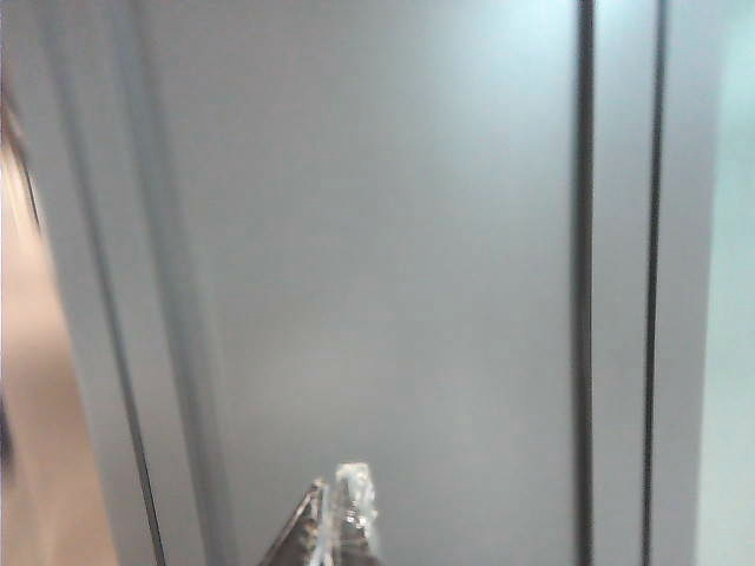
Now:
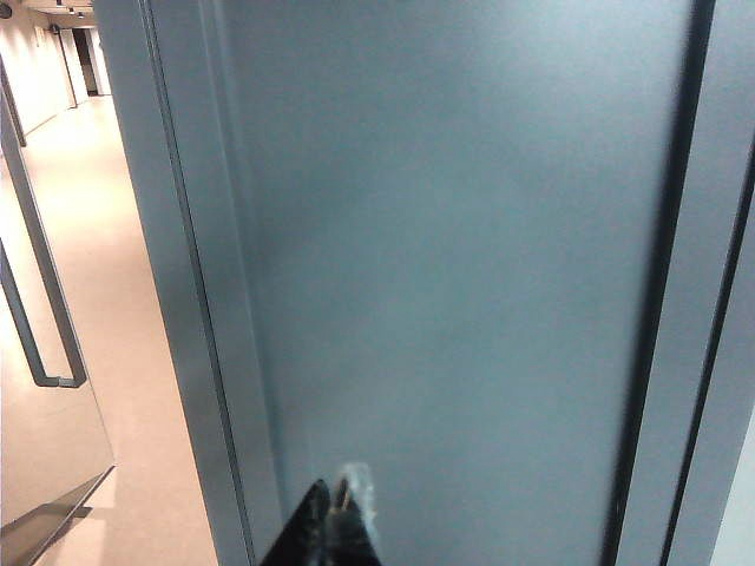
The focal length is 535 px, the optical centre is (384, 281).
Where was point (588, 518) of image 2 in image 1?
[550, 409]
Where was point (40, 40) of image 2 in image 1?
[6, 175]
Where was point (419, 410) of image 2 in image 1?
[343, 279]
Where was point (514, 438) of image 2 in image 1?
[453, 305]
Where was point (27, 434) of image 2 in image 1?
out of view
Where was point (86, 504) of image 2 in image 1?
out of view
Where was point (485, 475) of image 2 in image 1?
[426, 361]
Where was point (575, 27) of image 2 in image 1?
out of view
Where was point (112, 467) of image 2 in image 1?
out of view
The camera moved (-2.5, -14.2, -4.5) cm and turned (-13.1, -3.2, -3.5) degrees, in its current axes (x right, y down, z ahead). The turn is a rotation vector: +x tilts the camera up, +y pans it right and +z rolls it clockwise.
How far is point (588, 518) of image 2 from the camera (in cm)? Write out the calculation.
Same point in image 1: (550, 409)
Lens distortion: small
Without the rotation = (550, 409) rotated by (13.1, 3.2, 3.5) degrees = (574, 296)
Disparity in y = 296 - 518 = -222 px
Pixels from centre = 296 - 281 = 15 px
Depth = (focal length × move down - pixels from centre × move ahead) / disparity = (535 × (-14.2) - 15 × (-4.5)) / (-222) = (-7597 - (-67.5)) / (-222) = -7529.5 / (-222) = 33.9 cm
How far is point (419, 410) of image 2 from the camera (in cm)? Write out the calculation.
Same point in image 1: (343, 279)
Lens distortion: small
Without the rotation = (343, 279) rotated by (13.1, 3.2, 3.5) degrees = (376, 153)
Disparity in y = 153 - 410 = -257 px
Pixels from centre = 153 - 281 = -128 px
Depth = (focal length × move down - pixels from centre × move ahead) / disparity = (535 × (-14.2) - (-128) × (-4.5)) / (-257) = (-7597 - 576) / (-257) = -8173 / (-257) = 31.8 cm
